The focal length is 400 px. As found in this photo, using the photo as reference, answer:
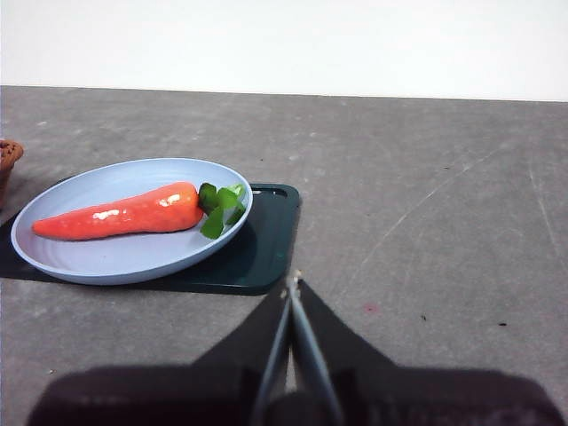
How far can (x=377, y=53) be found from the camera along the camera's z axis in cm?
67.9

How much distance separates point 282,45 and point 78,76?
1.301 ft

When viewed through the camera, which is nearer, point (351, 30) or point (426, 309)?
point (426, 309)

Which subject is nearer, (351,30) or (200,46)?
(351,30)

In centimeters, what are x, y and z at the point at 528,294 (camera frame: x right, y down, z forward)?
(17.5, 6.1, 29.7)

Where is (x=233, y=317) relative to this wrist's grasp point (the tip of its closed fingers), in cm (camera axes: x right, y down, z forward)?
(-4.1, 4.4, 15.7)

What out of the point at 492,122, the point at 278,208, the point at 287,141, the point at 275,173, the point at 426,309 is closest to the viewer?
the point at 426,309

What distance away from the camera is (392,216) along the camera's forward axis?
0.39 meters

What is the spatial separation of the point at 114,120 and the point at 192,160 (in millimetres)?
273

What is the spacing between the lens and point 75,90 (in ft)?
2.47

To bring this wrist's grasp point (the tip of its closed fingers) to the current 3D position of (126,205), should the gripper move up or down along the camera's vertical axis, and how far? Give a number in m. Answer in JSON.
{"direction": "up", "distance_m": 0.035}

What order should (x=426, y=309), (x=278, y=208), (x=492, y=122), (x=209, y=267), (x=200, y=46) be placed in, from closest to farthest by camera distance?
(x=426, y=309), (x=209, y=267), (x=278, y=208), (x=492, y=122), (x=200, y=46)

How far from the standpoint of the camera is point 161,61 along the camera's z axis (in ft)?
2.40

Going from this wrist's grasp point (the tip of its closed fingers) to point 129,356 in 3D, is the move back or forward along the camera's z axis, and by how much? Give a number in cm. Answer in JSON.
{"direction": "forward", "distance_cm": 13.0}

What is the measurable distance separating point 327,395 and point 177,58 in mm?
750

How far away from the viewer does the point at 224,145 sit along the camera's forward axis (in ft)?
1.75

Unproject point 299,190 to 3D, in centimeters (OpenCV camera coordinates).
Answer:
(0.9, -2.3, 43.2)

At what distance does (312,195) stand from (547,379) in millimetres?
253

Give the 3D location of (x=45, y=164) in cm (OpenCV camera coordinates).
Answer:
(-29.8, -5.7, 48.8)

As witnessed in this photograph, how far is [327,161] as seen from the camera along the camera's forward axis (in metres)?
0.49

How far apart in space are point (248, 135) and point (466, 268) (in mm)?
350

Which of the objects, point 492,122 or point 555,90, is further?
point 555,90

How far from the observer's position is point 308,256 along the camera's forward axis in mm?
338

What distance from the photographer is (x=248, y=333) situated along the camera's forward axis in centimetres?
9.1

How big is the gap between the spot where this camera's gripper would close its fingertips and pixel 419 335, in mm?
174

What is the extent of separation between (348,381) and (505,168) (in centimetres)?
48.2

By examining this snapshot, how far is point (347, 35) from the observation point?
67.0 centimetres
